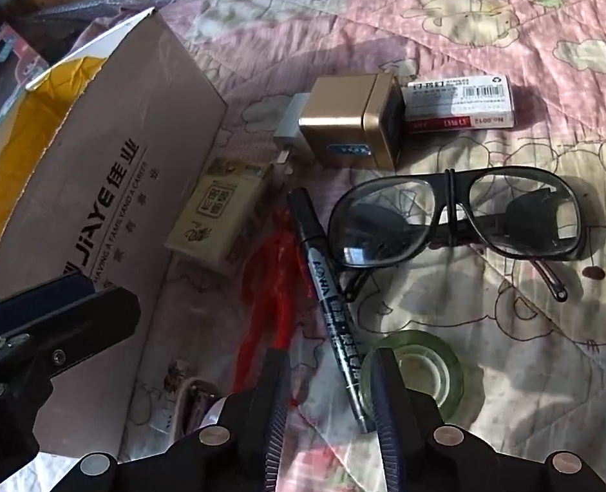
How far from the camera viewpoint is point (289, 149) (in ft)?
0.845

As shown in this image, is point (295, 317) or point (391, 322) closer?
point (391, 322)

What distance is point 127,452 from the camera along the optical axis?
0.220 m

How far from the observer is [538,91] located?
0.223 meters

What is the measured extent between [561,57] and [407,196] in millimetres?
175

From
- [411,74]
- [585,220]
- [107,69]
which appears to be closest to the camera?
[585,220]

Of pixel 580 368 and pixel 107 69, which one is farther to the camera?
pixel 107 69

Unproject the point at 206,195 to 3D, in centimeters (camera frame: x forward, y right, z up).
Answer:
(26.0, -6.5, 3.4)

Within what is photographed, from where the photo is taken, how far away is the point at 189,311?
0.252m

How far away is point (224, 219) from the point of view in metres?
0.244

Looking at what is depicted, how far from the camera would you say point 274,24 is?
392mm

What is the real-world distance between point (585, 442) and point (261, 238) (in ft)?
0.712

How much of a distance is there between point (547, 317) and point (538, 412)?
0.047m

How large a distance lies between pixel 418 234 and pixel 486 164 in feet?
0.213

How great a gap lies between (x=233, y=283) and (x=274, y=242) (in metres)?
0.039

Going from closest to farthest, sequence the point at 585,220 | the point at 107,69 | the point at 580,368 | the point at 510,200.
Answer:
the point at 580,368, the point at 585,220, the point at 510,200, the point at 107,69

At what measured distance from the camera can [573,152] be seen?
0.195 metres

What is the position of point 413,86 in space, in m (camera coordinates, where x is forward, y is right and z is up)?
(0.245, 0.073, 0.108)

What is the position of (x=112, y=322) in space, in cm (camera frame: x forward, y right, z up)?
(12.4, -6.6, -2.6)

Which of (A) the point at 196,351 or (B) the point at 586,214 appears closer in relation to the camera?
(B) the point at 586,214

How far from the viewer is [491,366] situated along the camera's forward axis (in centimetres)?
16.4

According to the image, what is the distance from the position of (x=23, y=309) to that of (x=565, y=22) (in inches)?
16.18

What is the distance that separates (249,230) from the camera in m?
0.248
